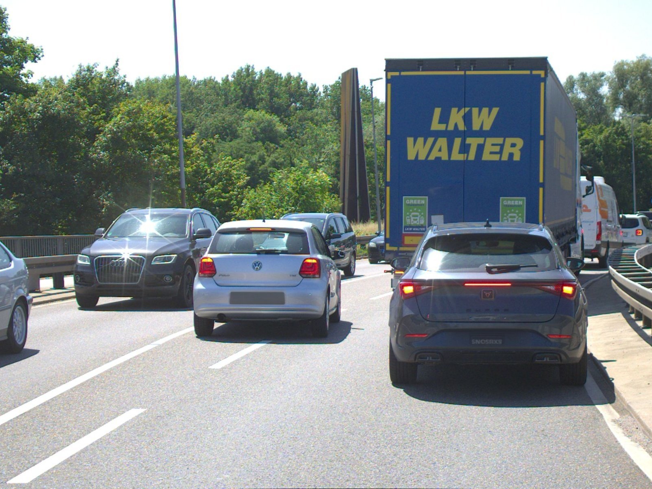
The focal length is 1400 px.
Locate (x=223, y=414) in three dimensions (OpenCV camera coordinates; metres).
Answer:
(-0.77, 1.28, 10.58)

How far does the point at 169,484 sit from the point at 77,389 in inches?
173

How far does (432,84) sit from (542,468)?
1426 cm

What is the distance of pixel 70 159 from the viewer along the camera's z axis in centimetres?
4425

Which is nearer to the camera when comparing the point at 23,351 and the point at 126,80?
the point at 23,351

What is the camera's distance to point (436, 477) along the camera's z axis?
26.6ft

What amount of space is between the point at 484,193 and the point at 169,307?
17.5 feet

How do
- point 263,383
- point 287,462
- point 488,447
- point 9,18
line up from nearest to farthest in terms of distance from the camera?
point 287,462
point 488,447
point 263,383
point 9,18

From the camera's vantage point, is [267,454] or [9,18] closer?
[267,454]

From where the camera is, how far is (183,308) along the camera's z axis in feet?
73.6

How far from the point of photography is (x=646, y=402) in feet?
35.6

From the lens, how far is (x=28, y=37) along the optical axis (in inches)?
1846

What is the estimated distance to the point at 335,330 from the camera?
17.1 meters

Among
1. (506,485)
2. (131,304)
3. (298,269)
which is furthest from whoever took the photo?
(131,304)

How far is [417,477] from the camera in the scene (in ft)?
26.6

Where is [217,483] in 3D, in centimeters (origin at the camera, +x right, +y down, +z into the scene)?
(-62, 135, 795)

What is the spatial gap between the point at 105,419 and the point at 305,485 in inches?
115

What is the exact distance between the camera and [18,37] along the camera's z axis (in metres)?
46.4

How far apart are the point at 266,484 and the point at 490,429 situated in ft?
8.83

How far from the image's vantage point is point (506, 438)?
951cm

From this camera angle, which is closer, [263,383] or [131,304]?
[263,383]

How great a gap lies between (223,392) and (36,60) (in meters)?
38.8

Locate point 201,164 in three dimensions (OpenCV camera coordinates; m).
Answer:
(-4.28, -2.71, 47.95)
